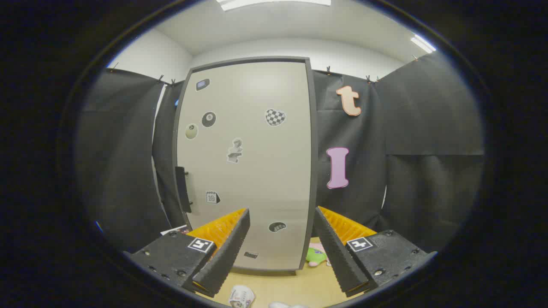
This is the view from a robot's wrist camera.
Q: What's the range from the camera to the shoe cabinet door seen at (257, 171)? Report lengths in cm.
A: 30
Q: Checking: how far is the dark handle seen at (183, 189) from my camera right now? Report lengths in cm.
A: 29
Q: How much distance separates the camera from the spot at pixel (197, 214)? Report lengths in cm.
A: 30
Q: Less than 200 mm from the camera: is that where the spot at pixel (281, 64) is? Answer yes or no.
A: no
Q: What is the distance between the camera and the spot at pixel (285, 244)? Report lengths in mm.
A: 299
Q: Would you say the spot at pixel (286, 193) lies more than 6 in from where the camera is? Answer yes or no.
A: yes
